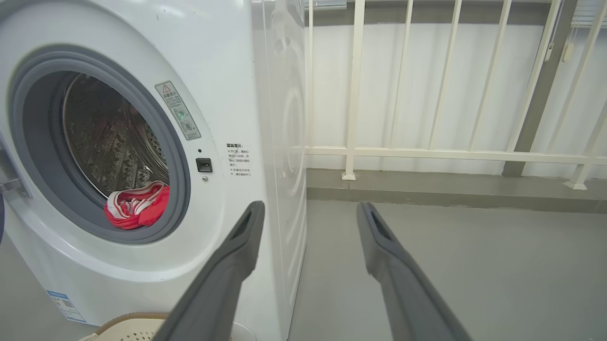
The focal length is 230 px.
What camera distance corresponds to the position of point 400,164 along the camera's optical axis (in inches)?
55.44

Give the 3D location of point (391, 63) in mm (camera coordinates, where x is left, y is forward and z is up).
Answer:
(-458, 1175, 636)

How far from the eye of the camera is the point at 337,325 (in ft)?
2.019

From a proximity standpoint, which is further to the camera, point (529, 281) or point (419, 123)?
point (419, 123)

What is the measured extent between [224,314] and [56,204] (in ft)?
1.941

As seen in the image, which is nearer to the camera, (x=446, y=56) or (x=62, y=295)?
(x=62, y=295)

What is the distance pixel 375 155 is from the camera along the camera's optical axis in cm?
129.6

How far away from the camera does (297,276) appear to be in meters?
0.664

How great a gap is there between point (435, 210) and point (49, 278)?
140.6 cm

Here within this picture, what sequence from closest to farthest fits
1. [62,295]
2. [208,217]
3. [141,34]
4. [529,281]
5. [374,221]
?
[374,221] < [141,34] < [208,217] < [62,295] < [529,281]

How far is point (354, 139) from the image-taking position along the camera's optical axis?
49.59 inches

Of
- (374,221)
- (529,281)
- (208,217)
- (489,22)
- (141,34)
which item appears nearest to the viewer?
(374,221)

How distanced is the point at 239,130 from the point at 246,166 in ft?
0.162

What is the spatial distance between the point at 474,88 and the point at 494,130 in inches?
10.73

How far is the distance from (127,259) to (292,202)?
1.192 feet

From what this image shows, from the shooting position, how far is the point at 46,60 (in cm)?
32.1

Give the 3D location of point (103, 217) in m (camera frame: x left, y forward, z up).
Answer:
(0.417, 0.478, -0.062)

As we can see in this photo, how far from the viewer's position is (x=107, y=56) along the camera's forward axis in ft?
1.005

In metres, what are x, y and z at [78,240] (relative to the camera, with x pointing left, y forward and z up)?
(0.467, 0.472, -0.111)

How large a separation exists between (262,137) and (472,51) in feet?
4.266

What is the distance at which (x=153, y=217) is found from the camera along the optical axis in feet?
1.498

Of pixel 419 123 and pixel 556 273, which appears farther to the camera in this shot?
pixel 419 123

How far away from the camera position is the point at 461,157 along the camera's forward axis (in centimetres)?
120.9
